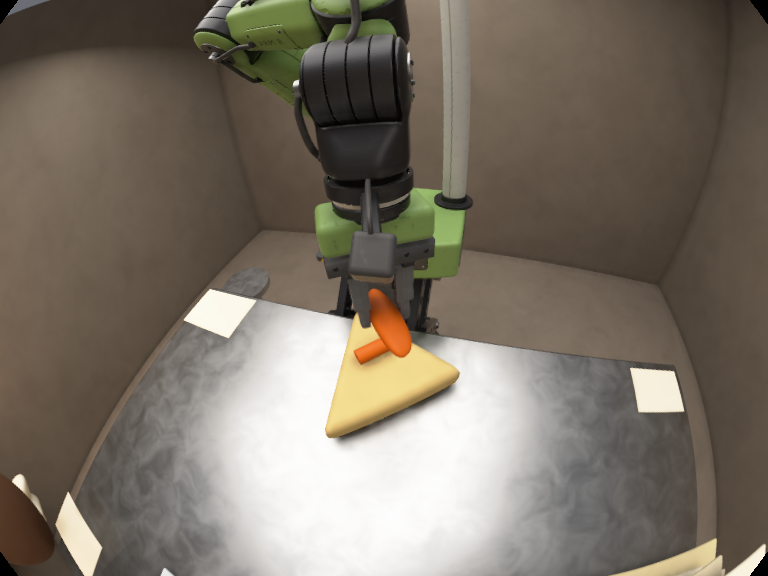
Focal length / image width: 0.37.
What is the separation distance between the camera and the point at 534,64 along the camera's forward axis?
1044mm

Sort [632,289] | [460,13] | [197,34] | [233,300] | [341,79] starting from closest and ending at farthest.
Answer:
1. [341,79]
2. [197,34]
3. [460,13]
4. [233,300]
5. [632,289]

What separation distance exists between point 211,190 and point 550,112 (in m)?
2.421

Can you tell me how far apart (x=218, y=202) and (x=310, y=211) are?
2.593ft

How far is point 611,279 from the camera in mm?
1691

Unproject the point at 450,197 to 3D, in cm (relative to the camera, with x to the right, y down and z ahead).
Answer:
(14.4, -19.6, 57.5)

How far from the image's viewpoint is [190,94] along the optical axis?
1.339 meters

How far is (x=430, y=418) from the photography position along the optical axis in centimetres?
43.6

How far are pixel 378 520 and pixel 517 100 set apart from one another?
6.091 feet

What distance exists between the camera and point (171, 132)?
1320mm

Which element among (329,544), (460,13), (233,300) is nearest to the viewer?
(329,544)

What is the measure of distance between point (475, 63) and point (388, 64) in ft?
5.309

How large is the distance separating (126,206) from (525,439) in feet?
6.958

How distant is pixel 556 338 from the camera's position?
1388 mm

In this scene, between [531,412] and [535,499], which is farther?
[531,412]

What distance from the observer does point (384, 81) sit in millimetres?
130

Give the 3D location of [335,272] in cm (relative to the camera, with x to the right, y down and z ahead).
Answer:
(-4.0, -1.3, 22.9)

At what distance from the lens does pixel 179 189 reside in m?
1.537

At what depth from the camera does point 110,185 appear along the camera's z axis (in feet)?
3.306

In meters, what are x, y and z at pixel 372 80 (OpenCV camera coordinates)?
(-0.007, -0.119, 0.130)

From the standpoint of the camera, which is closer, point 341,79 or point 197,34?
point 341,79

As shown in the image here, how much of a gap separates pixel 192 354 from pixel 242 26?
66.1 centimetres

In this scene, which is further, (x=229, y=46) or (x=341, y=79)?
(x=229, y=46)
